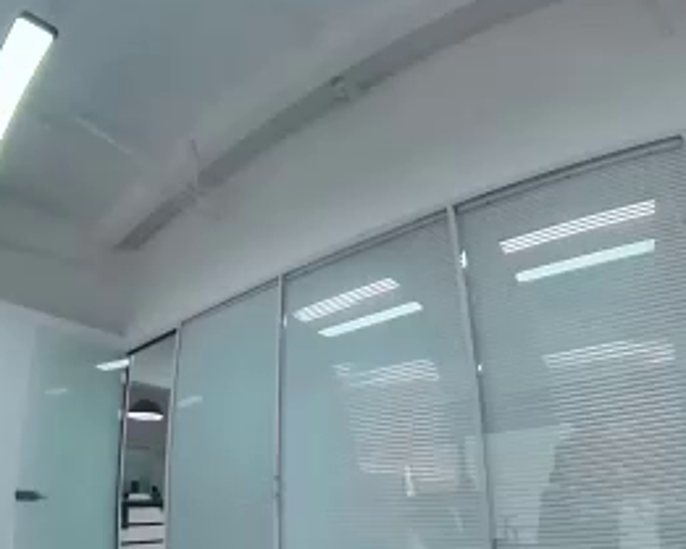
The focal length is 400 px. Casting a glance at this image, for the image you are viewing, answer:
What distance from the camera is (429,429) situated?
1624 mm

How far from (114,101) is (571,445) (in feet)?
11.570

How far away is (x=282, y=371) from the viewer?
7.551 ft

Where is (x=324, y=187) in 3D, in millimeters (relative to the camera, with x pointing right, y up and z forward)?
(-123, 582, 2733)

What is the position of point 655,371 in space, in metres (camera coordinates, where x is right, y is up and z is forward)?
(1.159, -0.297, 1.199)

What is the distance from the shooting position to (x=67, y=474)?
2931 millimetres

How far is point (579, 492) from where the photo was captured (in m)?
1.168

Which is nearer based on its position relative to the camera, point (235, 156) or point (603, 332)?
point (603, 332)

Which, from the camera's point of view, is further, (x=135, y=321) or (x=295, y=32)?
(x=135, y=321)

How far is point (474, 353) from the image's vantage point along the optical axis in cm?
166.0

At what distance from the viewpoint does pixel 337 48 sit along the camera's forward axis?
2540 millimetres

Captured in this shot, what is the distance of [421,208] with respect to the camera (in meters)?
2.140

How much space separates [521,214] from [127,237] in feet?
12.946

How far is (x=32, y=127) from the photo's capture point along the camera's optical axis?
9.226ft

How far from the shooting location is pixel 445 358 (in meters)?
1.731

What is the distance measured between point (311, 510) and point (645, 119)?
8.367 ft

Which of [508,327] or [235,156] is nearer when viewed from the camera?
[508,327]

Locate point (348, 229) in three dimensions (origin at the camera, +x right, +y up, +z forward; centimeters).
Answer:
(3.0, 26.9, 243.2)

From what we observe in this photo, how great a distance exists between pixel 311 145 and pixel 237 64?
0.766m

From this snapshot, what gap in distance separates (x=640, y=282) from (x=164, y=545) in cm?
336.3

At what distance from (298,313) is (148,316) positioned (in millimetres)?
2052

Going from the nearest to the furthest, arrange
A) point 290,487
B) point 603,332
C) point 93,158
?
point 603,332 < point 290,487 < point 93,158

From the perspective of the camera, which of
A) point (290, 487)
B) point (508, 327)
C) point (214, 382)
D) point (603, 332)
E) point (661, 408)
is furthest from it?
point (214, 382)
